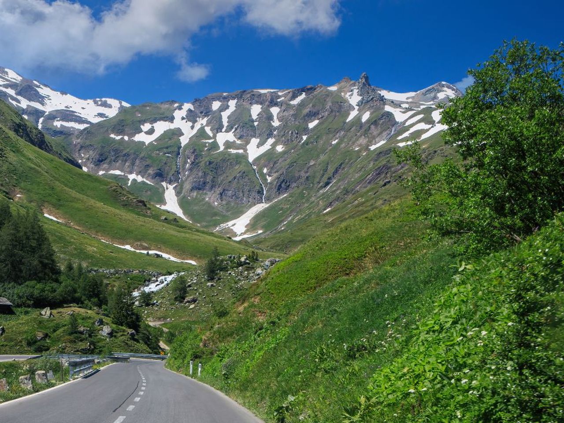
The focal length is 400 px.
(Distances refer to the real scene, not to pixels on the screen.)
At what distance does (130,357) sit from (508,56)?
215 feet

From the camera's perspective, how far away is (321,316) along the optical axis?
748 inches

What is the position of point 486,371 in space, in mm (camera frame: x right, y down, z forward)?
(3211, 2512, 6309)

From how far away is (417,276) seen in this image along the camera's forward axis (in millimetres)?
16156

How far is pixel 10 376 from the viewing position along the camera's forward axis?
2206 cm

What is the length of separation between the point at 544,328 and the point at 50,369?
27.7m

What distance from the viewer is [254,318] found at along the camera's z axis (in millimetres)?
31469

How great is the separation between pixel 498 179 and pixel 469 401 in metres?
7.66

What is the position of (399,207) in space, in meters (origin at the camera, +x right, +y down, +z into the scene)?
(10.50, -0.37, 35.75)

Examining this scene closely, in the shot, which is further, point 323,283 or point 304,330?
point 323,283

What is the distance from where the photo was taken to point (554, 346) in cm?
573

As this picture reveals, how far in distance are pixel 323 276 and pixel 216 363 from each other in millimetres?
10012

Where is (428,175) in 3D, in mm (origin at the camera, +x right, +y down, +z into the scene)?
(5757, -1424, 15719)

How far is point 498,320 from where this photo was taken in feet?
22.4

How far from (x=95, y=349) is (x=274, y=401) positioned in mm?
54521

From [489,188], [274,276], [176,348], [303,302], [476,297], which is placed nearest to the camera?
[476,297]

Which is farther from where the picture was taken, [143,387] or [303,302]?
[303,302]

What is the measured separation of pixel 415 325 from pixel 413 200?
251 inches

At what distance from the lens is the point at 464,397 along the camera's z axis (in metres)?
6.23

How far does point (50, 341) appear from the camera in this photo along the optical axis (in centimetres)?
5359

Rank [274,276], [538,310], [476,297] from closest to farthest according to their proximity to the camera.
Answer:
[538,310] < [476,297] < [274,276]

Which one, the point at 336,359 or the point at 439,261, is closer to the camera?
the point at 336,359

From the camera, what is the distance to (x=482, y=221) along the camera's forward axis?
39.1 feet
